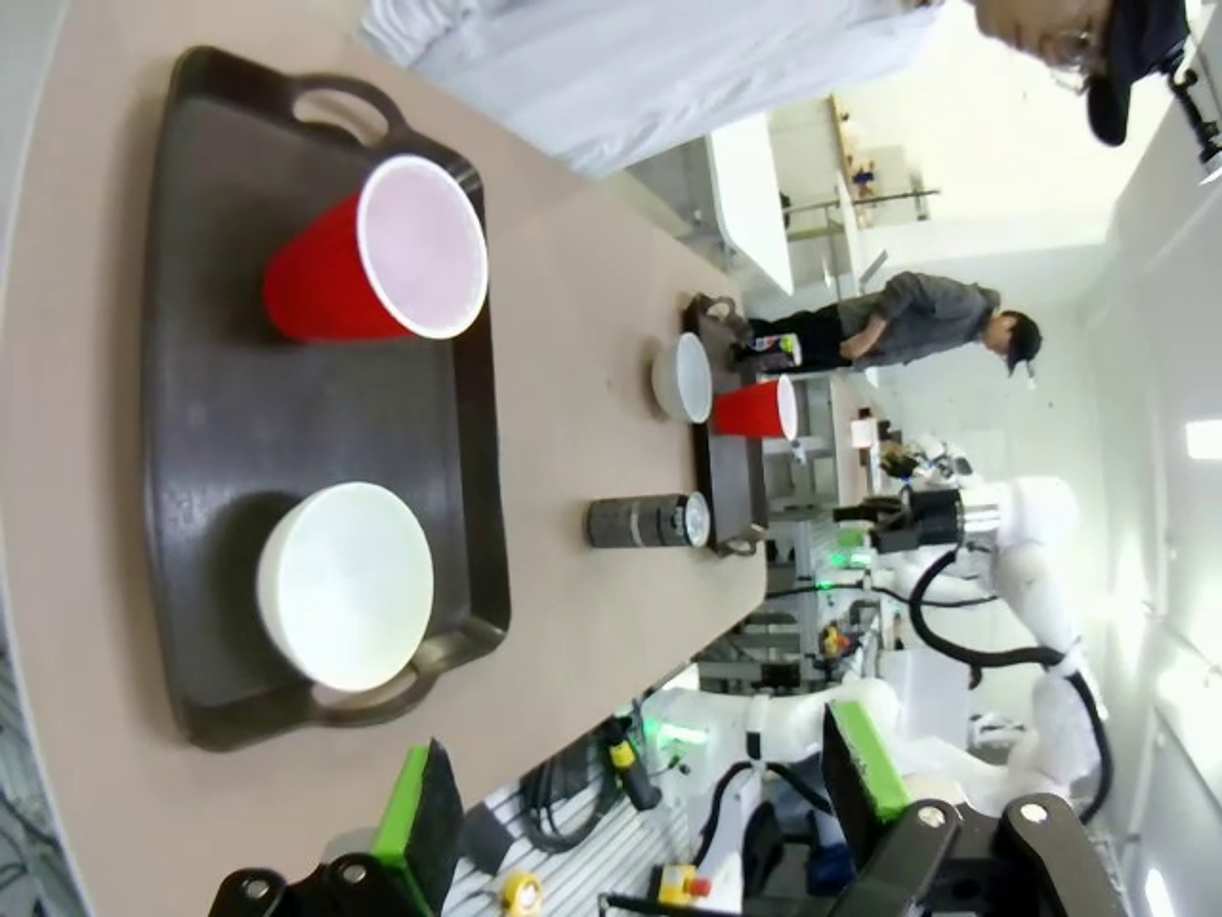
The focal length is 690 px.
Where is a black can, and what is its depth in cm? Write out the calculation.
Location: (648, 522)
Edges: (584, 521), (708, 519)
Apparent size = sqrt((708 - 584)^2 + (521 - 519)^2) = 124 px
True size ≈ 12.3 cm
Distance from the camera = focal length * true size / apparent size = 690 * 12.3 / 124 = 68.4 cm
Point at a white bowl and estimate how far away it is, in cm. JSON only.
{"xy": [348, 583], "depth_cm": 37.4}
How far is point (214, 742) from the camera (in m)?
0.31
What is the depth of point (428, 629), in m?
0.50
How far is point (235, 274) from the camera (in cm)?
36.3
